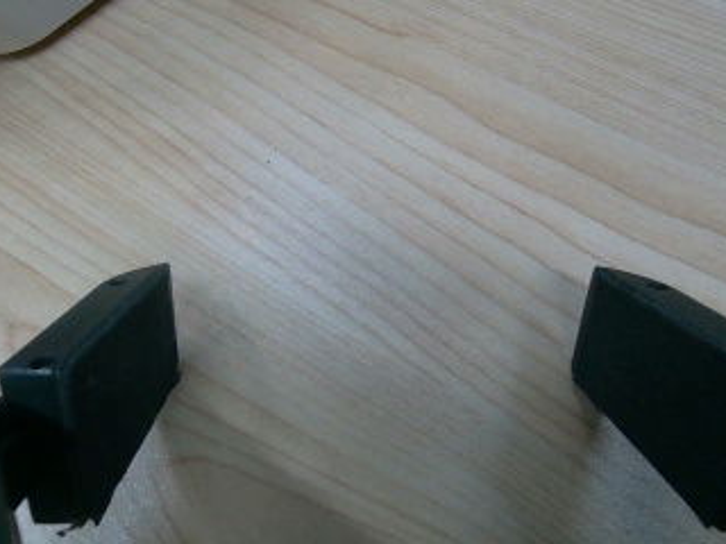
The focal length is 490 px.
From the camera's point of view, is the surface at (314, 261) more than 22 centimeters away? Nope.
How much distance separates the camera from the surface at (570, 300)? About 11.1 centimeters.
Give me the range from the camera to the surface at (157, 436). About 9.2 centimeters.
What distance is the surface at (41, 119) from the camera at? About 12.7 centimeters.
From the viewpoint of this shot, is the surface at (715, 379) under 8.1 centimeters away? Yep.
